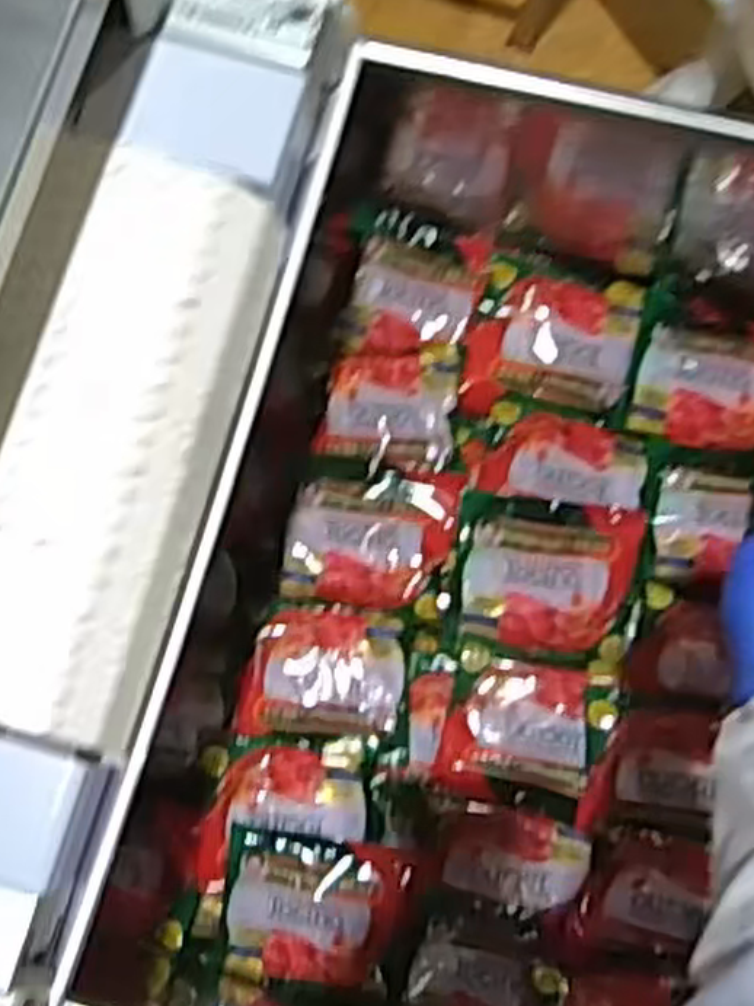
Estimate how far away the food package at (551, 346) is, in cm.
89.3
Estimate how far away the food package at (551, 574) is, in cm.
87.5
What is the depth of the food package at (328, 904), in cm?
86.6
